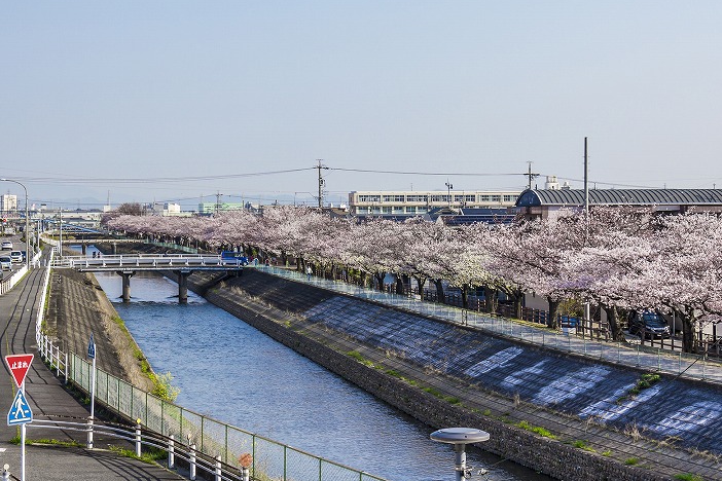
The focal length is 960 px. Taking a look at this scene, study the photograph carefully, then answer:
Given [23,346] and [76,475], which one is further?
[23,346]

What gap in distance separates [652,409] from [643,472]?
4.69 meters

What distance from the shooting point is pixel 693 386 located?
33550 millimetres

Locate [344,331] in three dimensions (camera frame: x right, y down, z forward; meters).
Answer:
(-1.15, 6.16, 64.91)

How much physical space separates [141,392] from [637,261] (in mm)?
25378

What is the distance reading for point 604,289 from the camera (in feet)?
146

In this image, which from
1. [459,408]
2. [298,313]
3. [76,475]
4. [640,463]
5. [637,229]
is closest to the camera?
[76,475]

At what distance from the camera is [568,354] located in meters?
41.4

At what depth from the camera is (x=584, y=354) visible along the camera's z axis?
4043cm

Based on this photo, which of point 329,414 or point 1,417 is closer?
point 1,417

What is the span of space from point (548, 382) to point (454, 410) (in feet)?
13.6

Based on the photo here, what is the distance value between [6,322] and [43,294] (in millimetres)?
16817

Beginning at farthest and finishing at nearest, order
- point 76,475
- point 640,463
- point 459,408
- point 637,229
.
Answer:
point 637,229, point 459,408, point 640,463, point 76,475

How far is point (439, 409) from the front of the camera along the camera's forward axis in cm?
4190

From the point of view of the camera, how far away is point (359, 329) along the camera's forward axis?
63.3m

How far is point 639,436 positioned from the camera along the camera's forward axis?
32.2 meters

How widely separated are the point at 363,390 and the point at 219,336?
89.1 feet

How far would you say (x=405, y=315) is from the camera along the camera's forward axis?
60.4 meters

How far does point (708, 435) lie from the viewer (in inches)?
1190

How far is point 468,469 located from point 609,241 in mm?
37619

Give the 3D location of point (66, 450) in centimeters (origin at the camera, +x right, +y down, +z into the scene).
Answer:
(-831, 594, 2713)

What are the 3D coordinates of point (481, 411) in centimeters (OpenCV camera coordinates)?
(497, 704, 3949)

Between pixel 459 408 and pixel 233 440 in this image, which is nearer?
pixel 233 440
